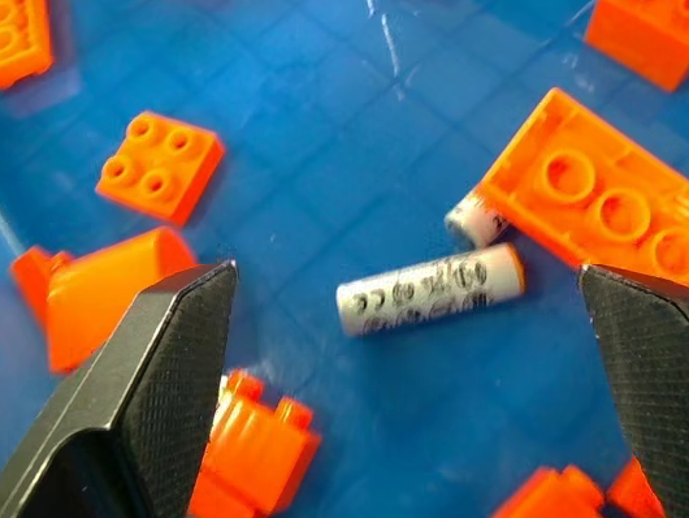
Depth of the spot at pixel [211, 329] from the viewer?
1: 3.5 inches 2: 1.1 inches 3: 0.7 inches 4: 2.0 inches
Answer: 1
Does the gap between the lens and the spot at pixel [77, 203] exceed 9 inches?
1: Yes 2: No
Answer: 2
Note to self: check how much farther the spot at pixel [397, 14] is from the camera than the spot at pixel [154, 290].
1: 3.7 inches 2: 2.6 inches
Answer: 1
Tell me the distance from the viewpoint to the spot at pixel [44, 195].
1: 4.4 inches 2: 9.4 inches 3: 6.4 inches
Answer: 3
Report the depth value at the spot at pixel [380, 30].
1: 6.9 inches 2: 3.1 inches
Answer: 1
